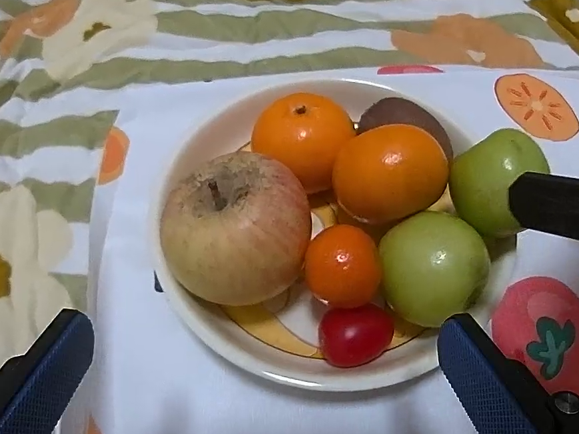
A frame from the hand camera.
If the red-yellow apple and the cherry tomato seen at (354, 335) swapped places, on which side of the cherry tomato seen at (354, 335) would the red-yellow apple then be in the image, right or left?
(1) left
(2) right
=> (2)
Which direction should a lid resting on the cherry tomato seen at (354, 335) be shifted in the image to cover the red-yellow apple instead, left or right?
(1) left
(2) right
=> (1)
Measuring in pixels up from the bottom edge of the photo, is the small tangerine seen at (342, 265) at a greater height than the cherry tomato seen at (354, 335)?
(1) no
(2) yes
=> (2)
